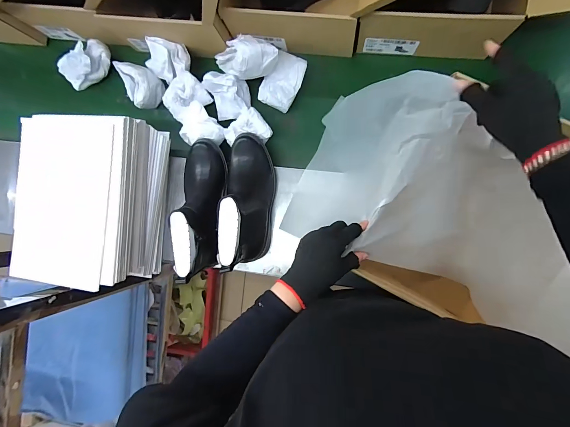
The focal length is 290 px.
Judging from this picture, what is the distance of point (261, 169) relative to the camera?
574 mm

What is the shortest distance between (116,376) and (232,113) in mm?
738

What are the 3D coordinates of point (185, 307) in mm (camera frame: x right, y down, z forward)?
(-398, 375, 1169)

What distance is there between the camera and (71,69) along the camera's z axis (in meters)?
0.669

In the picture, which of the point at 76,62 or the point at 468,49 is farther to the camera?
the point at 76,62

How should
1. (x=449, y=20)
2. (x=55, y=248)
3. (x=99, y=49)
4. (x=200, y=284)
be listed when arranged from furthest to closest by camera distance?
1. (x=200, y=284)
2. (x=99, y=49)
3. (x=55, y=248)
4. (x=449, y=20)

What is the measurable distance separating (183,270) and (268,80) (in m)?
0.409

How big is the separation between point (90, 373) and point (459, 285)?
2.876 ft

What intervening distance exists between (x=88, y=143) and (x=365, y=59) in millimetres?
616

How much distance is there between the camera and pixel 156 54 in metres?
0.637

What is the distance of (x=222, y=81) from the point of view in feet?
1.871

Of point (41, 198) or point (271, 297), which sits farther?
point (41, 198)

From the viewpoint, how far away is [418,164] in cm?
45.5

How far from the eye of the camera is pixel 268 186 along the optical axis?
581 mm

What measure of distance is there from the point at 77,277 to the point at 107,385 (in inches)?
12.88

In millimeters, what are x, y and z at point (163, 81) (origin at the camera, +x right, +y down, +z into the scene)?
(-277, -301, 668)

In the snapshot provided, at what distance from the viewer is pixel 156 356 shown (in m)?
0.920

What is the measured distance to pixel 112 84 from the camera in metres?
0.714

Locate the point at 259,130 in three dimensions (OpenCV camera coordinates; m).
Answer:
(-0.051, -0.168, 0.594)

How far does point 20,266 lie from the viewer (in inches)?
22.11

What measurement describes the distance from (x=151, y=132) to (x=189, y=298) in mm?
779

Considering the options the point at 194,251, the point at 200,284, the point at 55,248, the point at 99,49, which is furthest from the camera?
the point at 200,284
